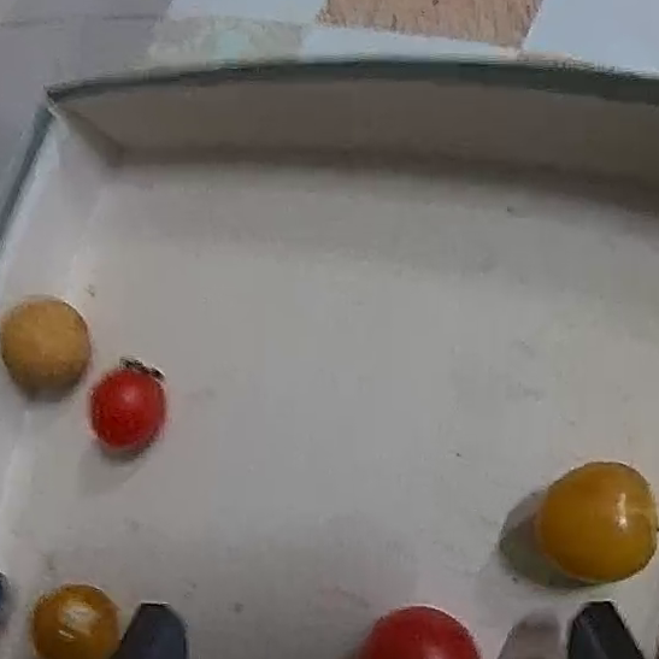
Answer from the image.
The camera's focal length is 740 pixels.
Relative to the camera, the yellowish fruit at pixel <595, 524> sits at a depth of 4.7 inches.
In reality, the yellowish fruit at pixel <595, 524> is 0.9 inches wide.
